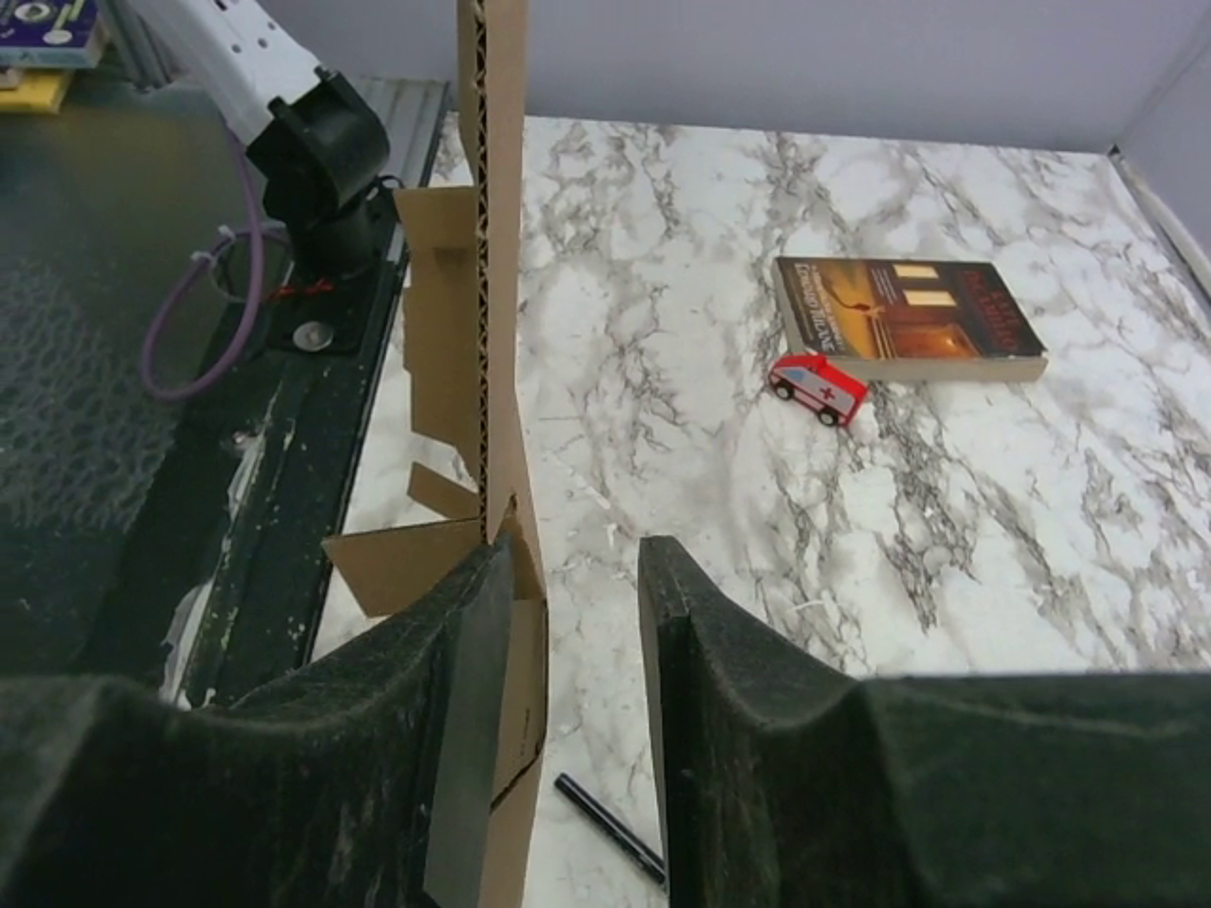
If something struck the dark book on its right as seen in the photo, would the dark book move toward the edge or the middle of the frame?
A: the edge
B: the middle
B
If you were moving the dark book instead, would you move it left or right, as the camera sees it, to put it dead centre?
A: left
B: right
A
